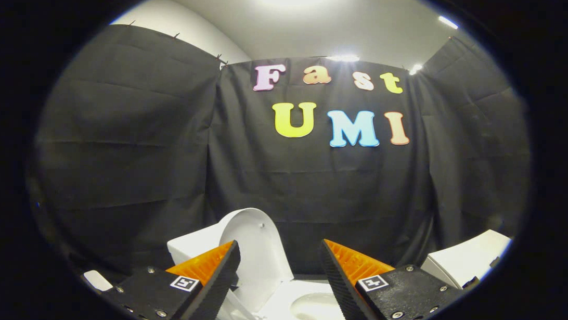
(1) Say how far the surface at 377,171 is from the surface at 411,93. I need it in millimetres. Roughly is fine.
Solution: About 953 mm, straight-line.
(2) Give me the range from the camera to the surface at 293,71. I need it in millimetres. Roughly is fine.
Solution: About 1396 mm from the camera.
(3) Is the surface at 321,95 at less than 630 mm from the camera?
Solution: No
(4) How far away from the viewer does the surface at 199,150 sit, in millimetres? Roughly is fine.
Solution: Approximately 1147 mm.
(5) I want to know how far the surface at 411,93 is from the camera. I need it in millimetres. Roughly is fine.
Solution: Approximately 1104 mm.
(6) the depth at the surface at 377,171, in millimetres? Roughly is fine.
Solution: About 1015 mm from the camera.
